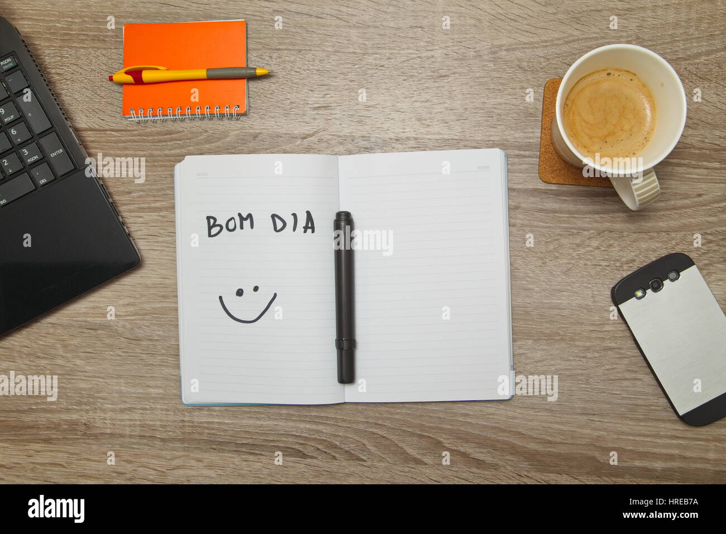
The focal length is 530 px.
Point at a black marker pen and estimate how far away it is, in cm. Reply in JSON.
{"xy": [344, 297], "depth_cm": 42.6}
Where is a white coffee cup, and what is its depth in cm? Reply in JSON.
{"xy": [667, 120], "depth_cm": 40.3}
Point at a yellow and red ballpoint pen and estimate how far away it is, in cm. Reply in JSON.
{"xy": [179, 75], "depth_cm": 44.1}
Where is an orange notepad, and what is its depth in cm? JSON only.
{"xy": [186, 57], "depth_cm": 44.8}
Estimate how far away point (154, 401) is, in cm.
44.6
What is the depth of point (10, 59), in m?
0.432
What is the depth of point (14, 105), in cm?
42.9
